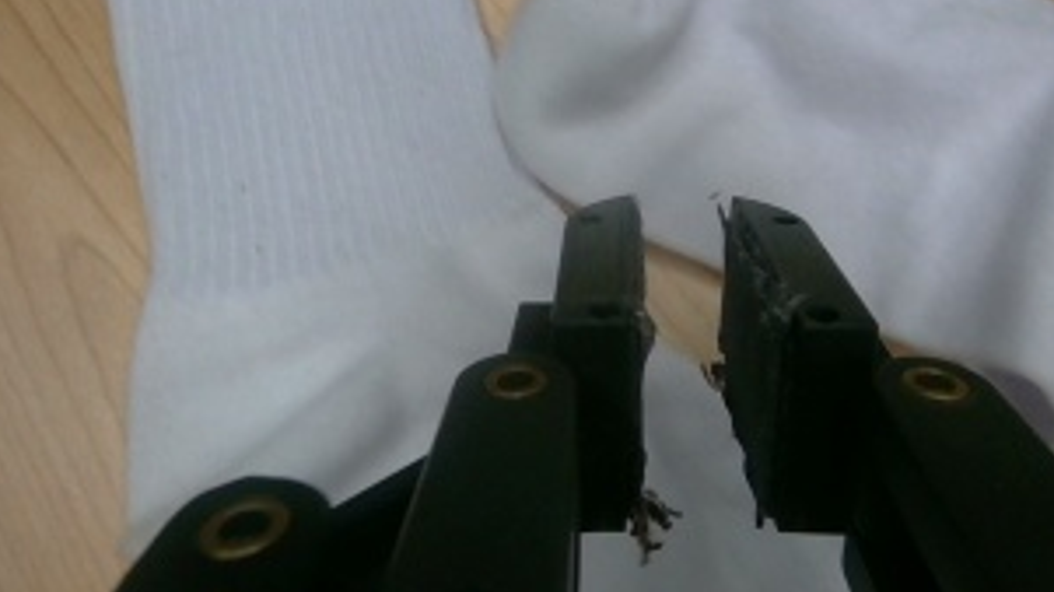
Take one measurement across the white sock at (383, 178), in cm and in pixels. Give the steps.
Physical size ≈ 6.9 cm
Edge pixels: (145, 193), (515, 171)
Size in pixels = √((515 - 145)² + (193 - 171)²) = 371 px
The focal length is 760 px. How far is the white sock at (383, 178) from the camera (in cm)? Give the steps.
Depth = focal length × physical size / size in pixels = 760 × 6.9 / 371 = 14.1 cm
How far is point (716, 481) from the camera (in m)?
0.136
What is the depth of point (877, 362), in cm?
7.4
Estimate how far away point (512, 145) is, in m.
0.150
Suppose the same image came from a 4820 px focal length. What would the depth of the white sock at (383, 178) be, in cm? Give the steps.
Depth = focal length × physical size / size in pixels = 4820 × 6.9 / 371 = 89.6 cm
